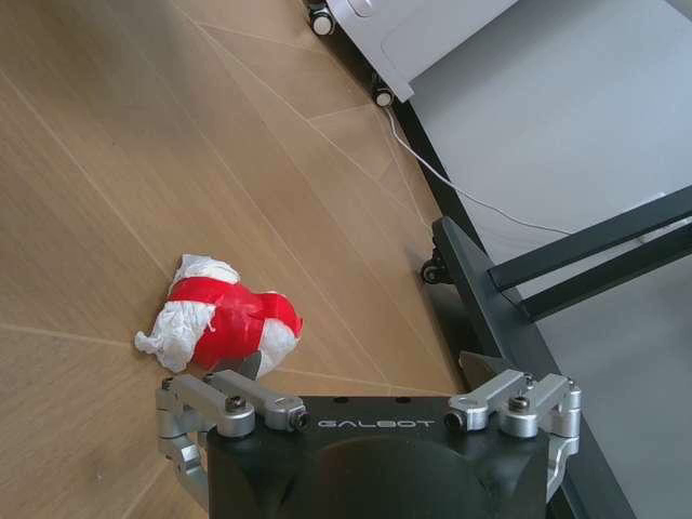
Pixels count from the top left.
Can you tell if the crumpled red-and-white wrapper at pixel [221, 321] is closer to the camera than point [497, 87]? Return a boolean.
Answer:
True
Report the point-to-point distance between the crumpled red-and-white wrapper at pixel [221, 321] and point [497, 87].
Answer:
~47.7 inches
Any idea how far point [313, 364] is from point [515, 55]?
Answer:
~47.0 inches
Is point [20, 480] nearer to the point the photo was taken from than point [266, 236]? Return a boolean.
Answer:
True
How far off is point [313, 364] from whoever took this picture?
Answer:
~13.9 inches
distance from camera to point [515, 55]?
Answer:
~46.9 inches
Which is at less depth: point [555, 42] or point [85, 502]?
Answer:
Point [85, 502]
